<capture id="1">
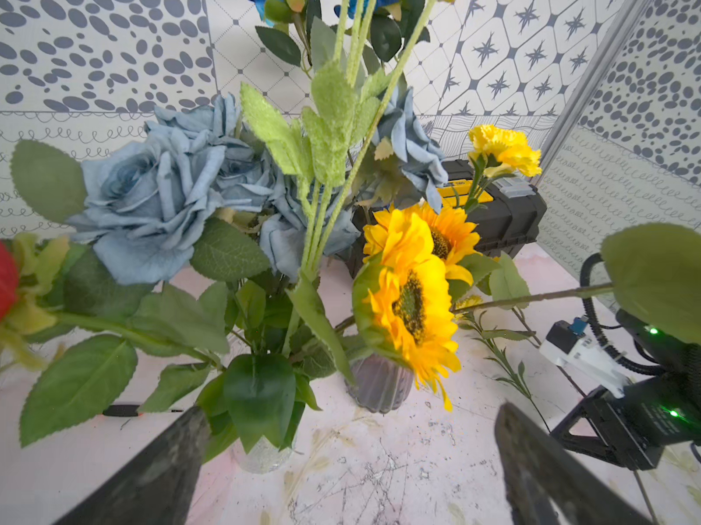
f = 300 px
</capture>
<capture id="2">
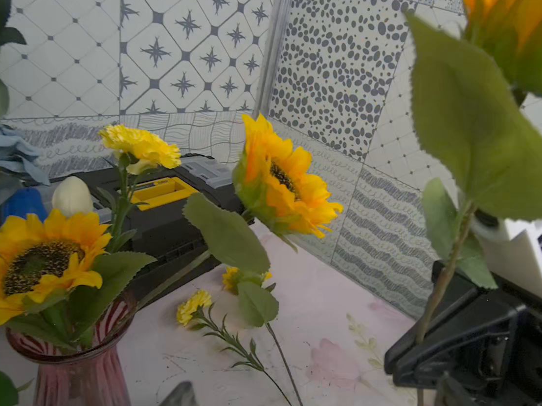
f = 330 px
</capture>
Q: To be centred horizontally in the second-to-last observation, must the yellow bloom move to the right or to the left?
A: left
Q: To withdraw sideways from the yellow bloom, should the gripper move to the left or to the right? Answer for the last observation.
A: right
